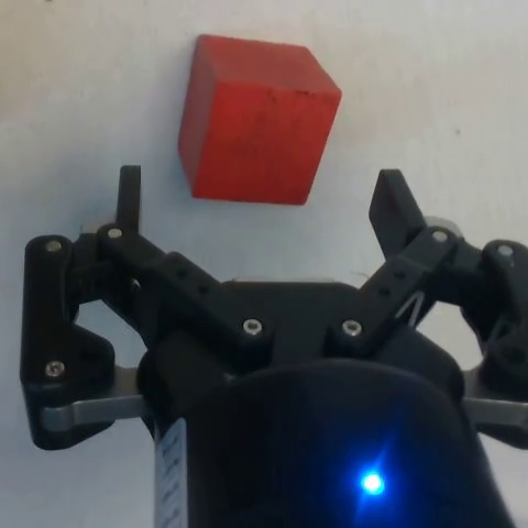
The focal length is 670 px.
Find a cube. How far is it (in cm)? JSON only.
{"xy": [262, 101], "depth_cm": 24.3}
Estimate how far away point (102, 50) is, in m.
0.27
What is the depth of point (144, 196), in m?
0.32
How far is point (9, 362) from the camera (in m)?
0.37
